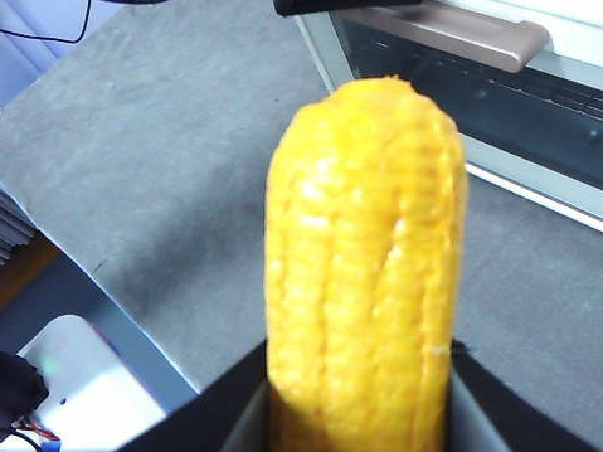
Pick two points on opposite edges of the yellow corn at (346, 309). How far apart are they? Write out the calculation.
Actual size ≈ 3.4 cm
Edges: (266, 308), (455, 311)
Apparent size = sqrt((455 - 266)^2 + (311 - 308)^2) = 189 px
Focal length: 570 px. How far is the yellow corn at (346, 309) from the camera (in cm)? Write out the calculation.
Depth = focal length * actual size / apparent size = 570 * 3.4 / 189 = 10.3 cm
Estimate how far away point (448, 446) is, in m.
0.111
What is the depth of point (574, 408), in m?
0.368
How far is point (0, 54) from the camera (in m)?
1.306
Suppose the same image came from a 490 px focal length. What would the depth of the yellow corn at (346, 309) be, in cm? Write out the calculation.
Depth = focal length * actual size / apparent size = 490 * 3.4 / 189 = 8.8 cm
